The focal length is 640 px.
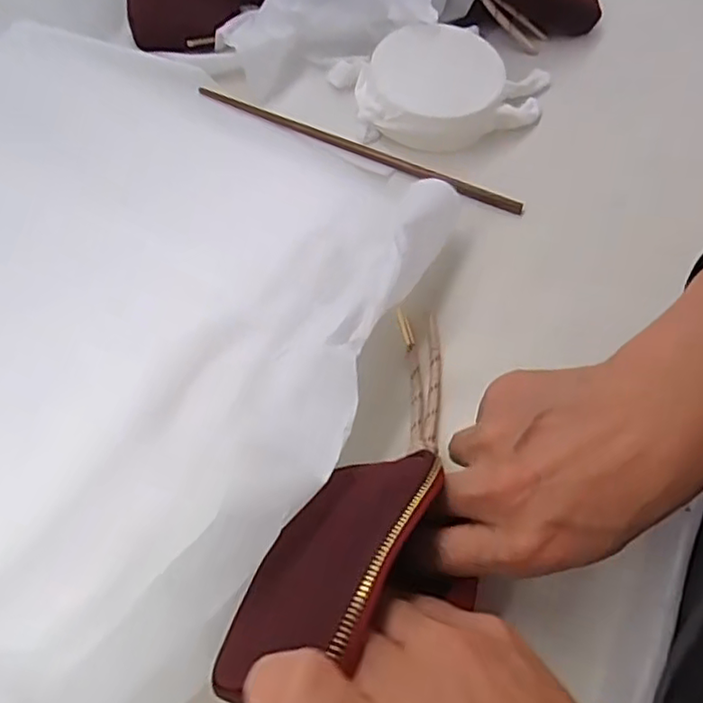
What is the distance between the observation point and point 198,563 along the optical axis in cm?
23.7

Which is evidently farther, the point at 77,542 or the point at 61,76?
the point at 61,76

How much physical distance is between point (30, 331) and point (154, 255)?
80mm

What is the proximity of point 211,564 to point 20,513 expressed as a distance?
133 mm

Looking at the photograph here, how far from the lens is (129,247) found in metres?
0.40

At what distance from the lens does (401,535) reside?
0.24 metres

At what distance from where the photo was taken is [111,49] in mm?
470

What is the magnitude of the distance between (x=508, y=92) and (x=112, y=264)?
298mm

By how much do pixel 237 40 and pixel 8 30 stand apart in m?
0.17

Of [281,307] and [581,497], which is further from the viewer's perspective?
[281,307]

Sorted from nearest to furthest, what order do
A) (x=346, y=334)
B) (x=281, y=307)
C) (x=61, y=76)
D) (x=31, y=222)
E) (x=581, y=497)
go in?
(x=581, y=497)
(x=346, y=334)
(x=281, y=307)
(x=31, y=222)
(x=61, y=76)

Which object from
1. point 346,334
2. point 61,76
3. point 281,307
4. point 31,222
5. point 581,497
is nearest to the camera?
point 581,497

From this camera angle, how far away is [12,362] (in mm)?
363

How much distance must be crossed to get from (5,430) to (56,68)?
26.7 cm

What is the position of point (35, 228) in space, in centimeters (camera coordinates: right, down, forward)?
(-19.7, -7.8, 41.1)

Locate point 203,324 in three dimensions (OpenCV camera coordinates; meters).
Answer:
(-0.082, -0.016, 0.364)

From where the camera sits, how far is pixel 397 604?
0.24 m

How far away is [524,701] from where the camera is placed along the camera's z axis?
0.20m

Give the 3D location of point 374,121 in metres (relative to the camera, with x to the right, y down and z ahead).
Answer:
(0.016, -0.159, 0.434)

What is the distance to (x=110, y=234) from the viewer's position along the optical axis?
404 millimetres

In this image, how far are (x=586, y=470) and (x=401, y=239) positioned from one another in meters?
0.15

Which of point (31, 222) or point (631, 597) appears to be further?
point (31, 222)

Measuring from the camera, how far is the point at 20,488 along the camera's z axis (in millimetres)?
327
